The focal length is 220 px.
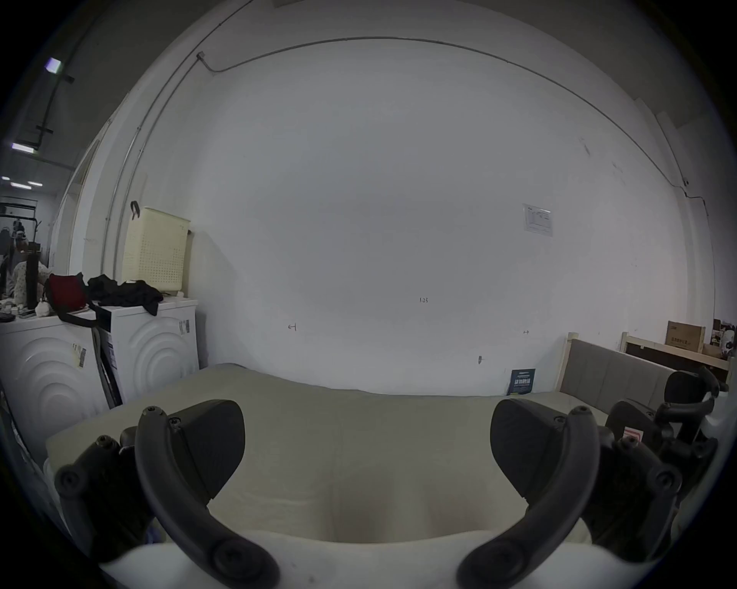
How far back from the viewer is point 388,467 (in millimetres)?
482

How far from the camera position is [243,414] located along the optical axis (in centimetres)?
62.5

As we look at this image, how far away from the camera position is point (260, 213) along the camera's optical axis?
106.5 centimetres

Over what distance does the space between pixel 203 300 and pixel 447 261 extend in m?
1.430

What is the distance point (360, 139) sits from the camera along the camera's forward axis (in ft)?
3.322

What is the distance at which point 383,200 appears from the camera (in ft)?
3.324

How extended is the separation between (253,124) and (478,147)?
147.2 centimetres

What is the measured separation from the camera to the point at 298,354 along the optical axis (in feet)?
3.484

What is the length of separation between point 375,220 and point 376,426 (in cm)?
89.6

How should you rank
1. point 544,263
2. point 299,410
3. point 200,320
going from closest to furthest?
point 299,410 → point 544,263 → point 200,320

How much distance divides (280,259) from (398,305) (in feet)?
2.105

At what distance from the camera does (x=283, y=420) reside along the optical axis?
64.8 centimetres

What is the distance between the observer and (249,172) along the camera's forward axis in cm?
106.8

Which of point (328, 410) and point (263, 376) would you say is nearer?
point (328, 410)

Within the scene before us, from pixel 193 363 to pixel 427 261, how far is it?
1405 millimetres

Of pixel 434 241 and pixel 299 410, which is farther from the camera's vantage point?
pixel 434 241

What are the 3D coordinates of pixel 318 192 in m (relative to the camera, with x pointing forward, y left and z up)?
(1.037, 0.261, 0.538)

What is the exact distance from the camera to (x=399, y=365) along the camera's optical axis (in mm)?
1024

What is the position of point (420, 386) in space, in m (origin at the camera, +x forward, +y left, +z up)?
(1.019, -0.260, -0.462)

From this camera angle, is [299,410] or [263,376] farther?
[263,376]

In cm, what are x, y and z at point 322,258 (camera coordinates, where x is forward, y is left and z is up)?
(104.3, 22.9, 18.2)

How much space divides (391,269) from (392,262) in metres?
0.035

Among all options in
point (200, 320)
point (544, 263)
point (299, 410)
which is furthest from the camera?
point (200, 320)
